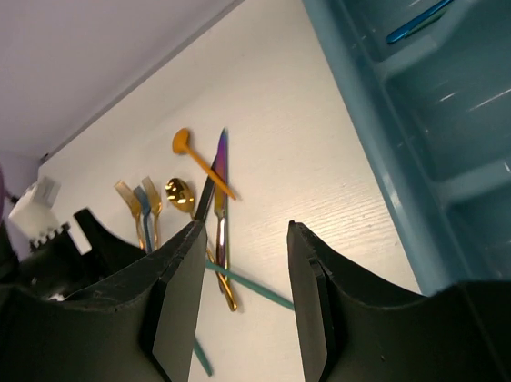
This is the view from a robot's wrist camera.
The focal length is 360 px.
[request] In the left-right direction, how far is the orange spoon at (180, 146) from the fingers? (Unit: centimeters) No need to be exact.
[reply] Left 10cm
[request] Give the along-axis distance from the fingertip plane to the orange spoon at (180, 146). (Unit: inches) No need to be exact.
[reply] Roughly 12in
